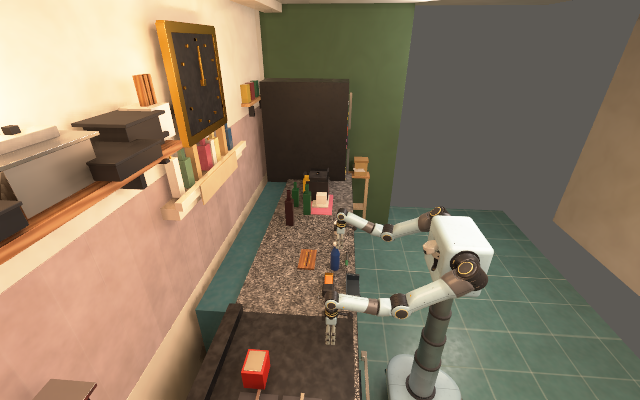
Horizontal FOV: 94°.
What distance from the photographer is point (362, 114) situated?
3.679m

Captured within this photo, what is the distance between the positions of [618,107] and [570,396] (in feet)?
10.535

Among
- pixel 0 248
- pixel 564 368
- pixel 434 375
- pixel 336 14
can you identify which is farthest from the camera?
pixel 336 14

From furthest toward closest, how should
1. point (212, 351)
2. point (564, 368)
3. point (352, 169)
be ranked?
point (352, 169), point (564, 368), point (212, 351)

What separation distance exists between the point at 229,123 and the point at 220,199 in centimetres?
65.4

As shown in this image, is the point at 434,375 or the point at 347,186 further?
the point at 347,186

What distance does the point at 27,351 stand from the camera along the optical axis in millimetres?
944

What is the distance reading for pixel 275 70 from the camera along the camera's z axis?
11.566 ft

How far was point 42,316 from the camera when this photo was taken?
0.988m

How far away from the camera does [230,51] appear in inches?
98.51

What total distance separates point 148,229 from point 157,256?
0.174 metres

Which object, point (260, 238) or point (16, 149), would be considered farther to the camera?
point (260, 238)

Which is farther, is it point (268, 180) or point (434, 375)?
point (268, 180)

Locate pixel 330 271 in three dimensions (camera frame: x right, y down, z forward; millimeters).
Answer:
(74, 507, 2138)

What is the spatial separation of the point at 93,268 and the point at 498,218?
16.040 feet

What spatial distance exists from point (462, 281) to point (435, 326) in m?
0.594

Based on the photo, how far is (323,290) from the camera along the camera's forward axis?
1886 mm

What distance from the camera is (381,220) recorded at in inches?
171.16

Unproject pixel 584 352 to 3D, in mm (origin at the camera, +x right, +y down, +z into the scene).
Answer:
(2256, 1301, 2574)

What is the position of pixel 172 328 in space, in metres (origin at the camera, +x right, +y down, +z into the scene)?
(-0.869, 0.757, 1.778)

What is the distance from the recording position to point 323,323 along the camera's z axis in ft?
5.720

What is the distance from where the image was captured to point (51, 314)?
3.344 ft

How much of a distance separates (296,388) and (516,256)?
343.5cm
